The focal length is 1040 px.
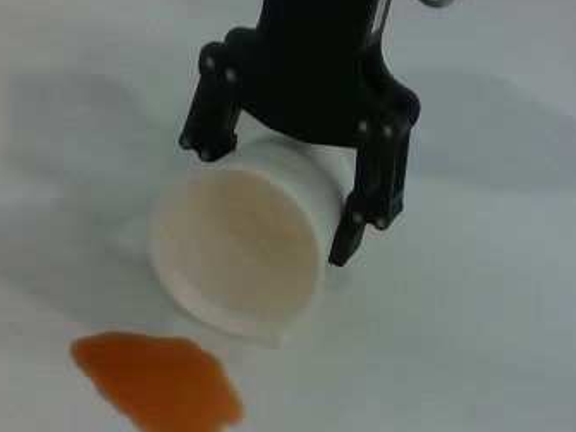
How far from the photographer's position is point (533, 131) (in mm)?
611

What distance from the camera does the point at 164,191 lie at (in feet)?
1.607

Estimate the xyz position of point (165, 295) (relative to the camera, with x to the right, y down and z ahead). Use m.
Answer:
(-0.051, 0.033, 0.431)

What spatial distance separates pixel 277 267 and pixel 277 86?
7.8 centimetres

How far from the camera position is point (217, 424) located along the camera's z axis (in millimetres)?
380

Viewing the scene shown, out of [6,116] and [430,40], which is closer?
[6,116]

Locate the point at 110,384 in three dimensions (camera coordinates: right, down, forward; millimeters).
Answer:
(-66, 63, 385)

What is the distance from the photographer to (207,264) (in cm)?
44.3

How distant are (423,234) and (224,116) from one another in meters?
0.124

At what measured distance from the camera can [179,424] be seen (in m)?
0.377

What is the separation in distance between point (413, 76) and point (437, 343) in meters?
0.238

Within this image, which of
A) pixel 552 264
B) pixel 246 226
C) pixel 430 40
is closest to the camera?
pixel 246 226

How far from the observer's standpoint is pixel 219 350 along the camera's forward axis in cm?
41.2

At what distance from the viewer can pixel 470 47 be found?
0.684 metres

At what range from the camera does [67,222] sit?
456 millimetres

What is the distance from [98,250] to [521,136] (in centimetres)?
27.2

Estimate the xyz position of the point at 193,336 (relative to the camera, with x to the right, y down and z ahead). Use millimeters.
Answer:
(-38, 48, 416)

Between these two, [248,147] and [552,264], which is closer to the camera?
[248,147]

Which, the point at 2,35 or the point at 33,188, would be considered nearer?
the point at 33,188

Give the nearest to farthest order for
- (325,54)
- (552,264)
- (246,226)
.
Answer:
(325,54)
(246,226)
(552,264)

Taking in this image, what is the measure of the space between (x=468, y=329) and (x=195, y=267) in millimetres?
122

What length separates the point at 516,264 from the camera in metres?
0.502

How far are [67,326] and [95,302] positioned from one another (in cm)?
1.8
